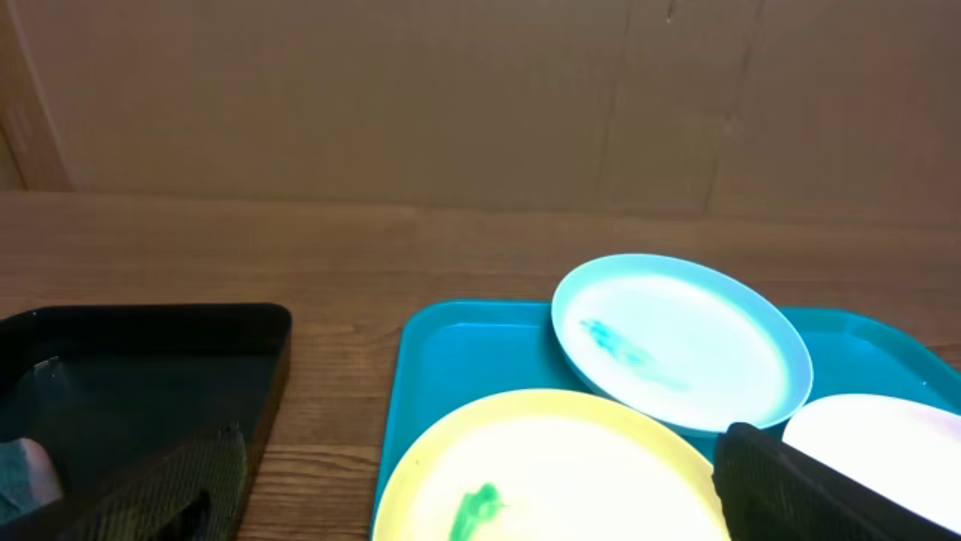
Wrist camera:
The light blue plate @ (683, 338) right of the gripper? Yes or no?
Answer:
yes
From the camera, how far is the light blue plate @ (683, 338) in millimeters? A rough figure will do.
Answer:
The range from the camera to the light blue plate @ (683, 338) is 385 millimetres.
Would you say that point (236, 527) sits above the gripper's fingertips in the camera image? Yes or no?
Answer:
No.
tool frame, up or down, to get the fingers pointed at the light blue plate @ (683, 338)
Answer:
For pointing at the light blue plate @ (683, 338), the required vertical shift in the tool frame is down.
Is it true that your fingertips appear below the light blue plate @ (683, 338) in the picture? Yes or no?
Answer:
Yes.
